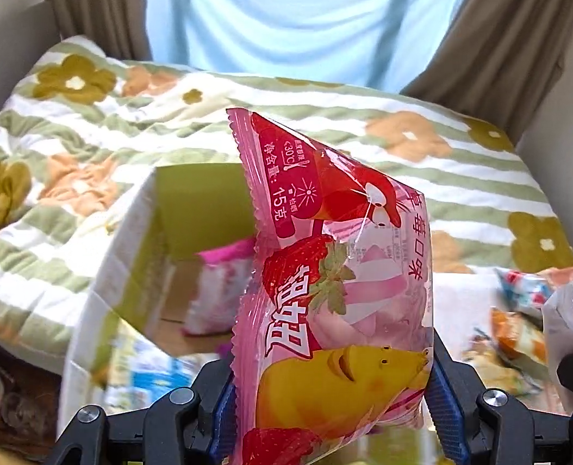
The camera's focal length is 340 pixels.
Which is the closer of the two, the pink strawberry snack bag near [329, 296] or the open green cardboard box near [122, 263]? Answer in JSON.
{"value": "pink strawberry snack bag"}
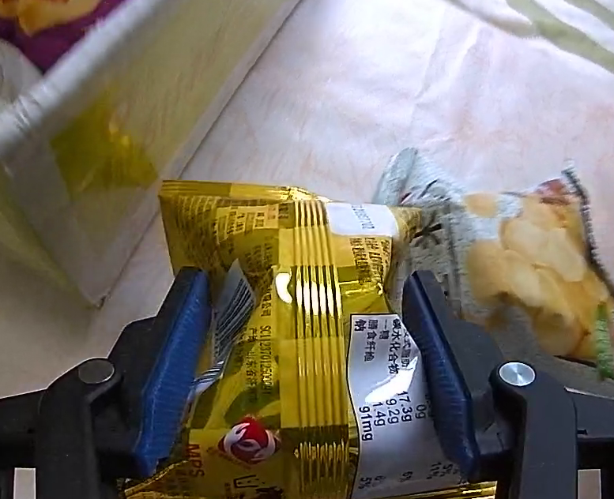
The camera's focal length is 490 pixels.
Which is the closer of the two, the box near [182, 54] or the yellow snack bag near [309, 347]? Answer in JSON.
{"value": "yellow snack bag"}
